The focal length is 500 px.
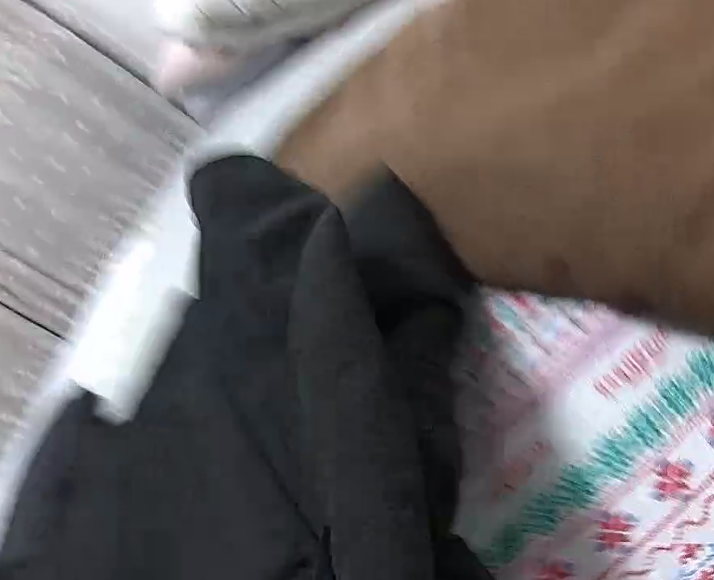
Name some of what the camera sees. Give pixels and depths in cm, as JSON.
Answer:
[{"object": "brown garment", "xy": [686, 128], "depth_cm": 17.3}]

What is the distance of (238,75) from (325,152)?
123.5 cm

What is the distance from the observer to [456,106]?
1.013 ft

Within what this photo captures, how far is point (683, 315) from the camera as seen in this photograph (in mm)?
165

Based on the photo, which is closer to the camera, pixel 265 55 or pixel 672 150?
pixel 672 150

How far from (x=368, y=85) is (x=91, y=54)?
2.774 metres

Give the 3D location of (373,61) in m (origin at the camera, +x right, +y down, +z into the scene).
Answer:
(0.016, -0.248, 0.498)

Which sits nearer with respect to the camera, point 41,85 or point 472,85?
point 472,85

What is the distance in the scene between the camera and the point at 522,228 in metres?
0.220

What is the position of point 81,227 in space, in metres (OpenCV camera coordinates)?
(-1.402, -0.395, 2.301)

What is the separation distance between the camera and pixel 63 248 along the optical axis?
223.0cm

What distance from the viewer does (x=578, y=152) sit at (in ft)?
0.668

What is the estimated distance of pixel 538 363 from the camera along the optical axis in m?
0.211

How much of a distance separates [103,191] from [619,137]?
267.7 cm

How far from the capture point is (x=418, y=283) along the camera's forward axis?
0.246 meters

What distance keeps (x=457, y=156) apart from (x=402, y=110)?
0.124 m

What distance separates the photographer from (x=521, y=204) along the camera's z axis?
0.221 meters

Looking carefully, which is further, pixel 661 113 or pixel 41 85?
pixel 41 85
